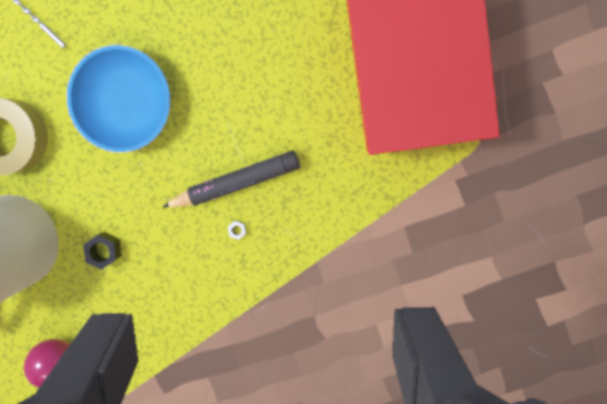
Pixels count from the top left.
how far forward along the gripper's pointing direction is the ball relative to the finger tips 9.0 inches
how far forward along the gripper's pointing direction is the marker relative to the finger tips 10.4 inches
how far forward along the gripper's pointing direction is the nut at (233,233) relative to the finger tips 10.5 inches
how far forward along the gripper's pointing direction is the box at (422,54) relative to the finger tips 9.3 inches
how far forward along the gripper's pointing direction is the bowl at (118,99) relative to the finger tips 11.8 inches
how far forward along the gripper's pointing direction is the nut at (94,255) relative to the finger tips 10.6 inches
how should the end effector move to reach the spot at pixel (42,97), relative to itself 7.8 inches to the left, then 0.2 inches up, then 12.2 inches forward
